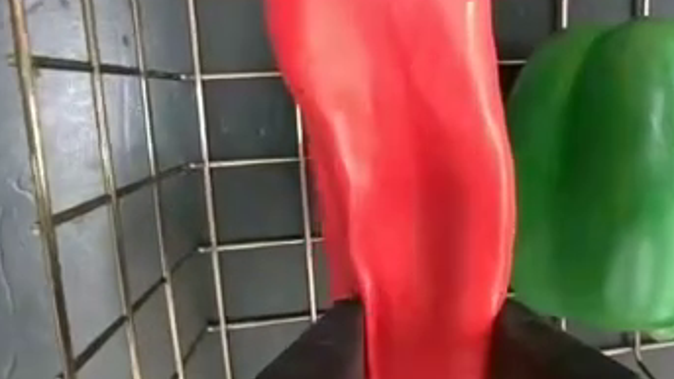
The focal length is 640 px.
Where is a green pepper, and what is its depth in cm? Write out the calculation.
Pixel: (663, 112)
Opposite edges: (663, 20), (663, 328)
Apparent size = 328 − 20 = 308 px
Actual size ≈ 7.3 cm
Distance = focal length × actual size ÷ apparent size = 640 × 7.3 ÷ 308 = 15.2 cm
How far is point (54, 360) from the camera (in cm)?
19.2
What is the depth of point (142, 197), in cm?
18.9
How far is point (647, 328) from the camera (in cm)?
15.7
